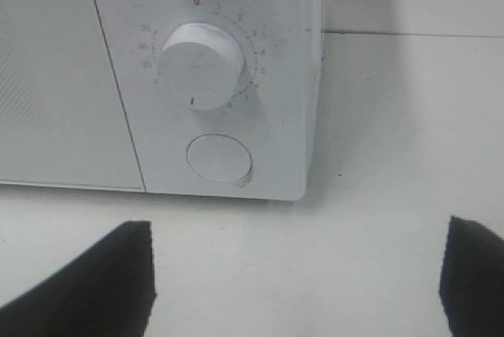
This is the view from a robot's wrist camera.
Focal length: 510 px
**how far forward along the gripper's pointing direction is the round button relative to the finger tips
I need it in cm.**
15cm

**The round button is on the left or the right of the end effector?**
Left

